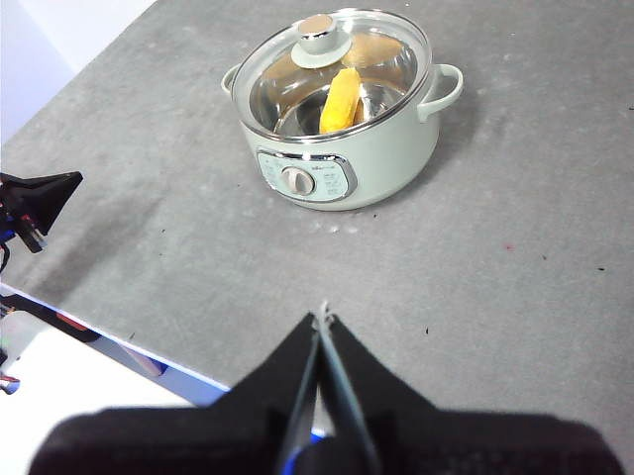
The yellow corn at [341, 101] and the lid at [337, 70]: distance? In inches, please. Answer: 2.4
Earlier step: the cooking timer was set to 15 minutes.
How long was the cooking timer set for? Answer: 15 minutes
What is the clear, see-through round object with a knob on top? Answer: A glass lid
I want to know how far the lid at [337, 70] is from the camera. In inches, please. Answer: 21.6
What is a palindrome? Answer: A palindrome is a word or phrase that reads the same forwards and backwards.
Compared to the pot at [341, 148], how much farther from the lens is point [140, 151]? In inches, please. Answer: 10.8
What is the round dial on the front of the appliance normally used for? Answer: Adjusting its settings
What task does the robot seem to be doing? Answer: It seems to be handling food and a cooking appliance on a table.
